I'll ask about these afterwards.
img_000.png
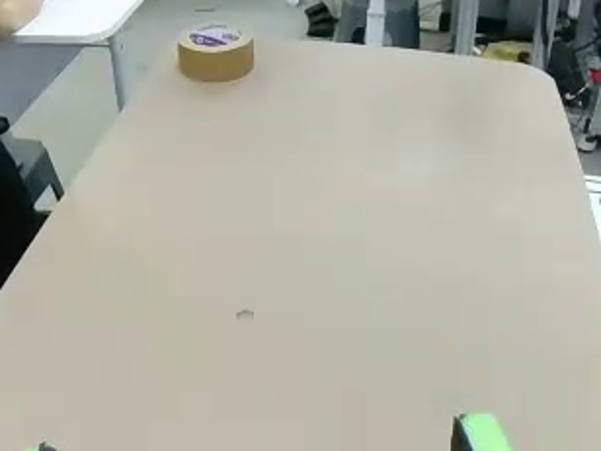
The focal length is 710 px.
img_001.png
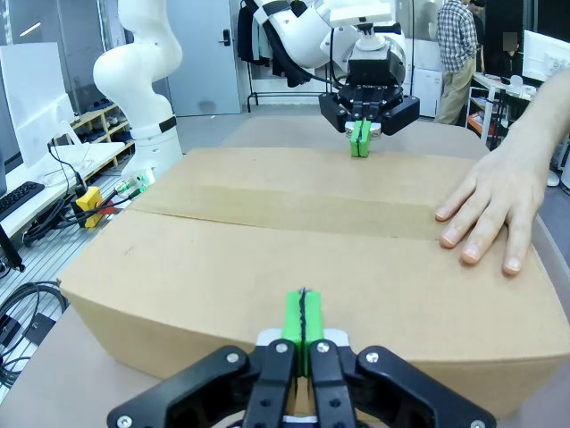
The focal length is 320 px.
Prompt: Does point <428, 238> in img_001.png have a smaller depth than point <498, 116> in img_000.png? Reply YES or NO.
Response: YES

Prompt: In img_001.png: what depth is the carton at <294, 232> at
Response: about 0.229 m

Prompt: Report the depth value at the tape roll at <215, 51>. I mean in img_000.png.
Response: about 0.938 m

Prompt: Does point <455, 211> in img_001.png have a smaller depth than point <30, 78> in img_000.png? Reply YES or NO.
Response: YES

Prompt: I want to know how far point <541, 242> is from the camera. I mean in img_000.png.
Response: about 0.726 m

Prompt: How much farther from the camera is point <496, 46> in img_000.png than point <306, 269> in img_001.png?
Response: 2.495 m

